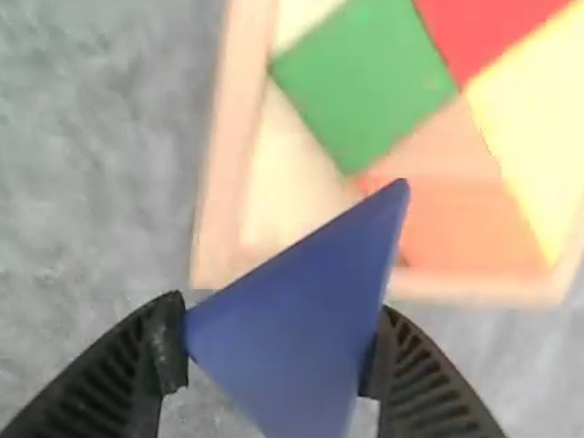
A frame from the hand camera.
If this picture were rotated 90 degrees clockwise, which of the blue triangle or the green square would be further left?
The blue triangle

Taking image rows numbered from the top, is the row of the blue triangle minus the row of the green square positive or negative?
Positive

